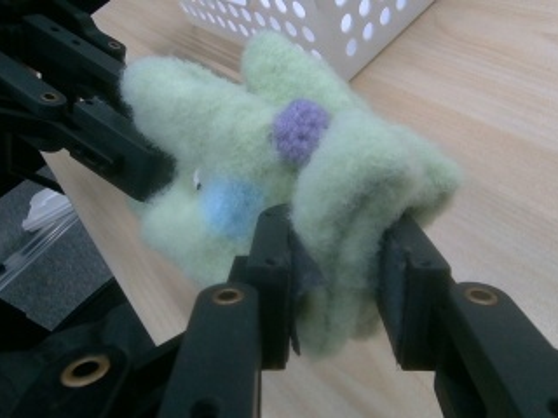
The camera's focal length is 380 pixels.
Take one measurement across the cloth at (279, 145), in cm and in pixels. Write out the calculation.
True size ≈ 6.5 cm
Endpoints: (194, 277), (330, 68)
Size in pixels = √((330 − 194)² + (277 − 68)²) = 249 px
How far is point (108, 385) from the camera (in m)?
0.05
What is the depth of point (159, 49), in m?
0.34
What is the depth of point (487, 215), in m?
0.16
